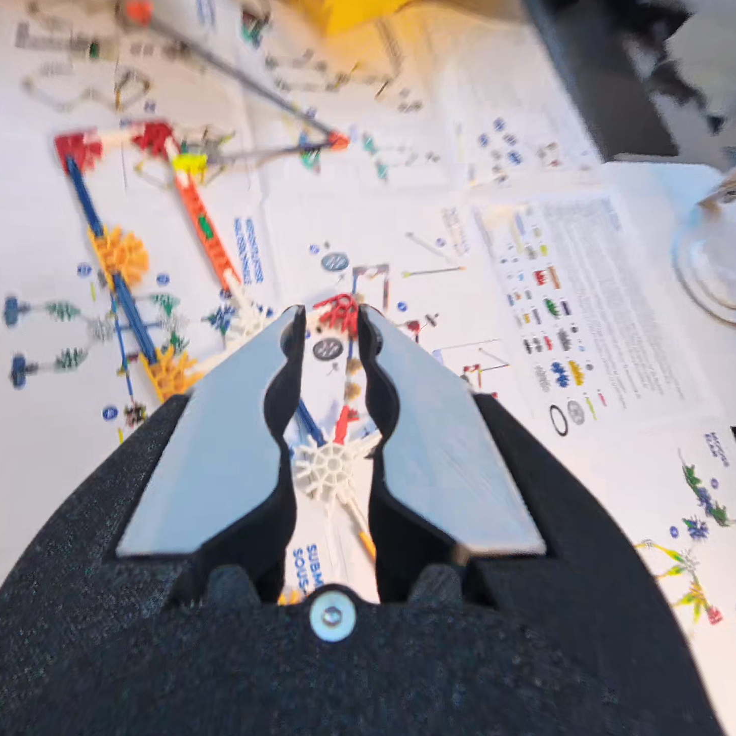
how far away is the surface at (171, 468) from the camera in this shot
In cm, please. 7.4 centimeters
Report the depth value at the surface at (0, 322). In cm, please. 18.2 centimeters
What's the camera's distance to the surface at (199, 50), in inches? 10.2 inches
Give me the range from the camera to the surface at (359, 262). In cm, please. 25.4 centimeters
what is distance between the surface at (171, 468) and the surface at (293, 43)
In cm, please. 33.6 centimeters
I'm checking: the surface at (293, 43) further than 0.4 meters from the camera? Nope
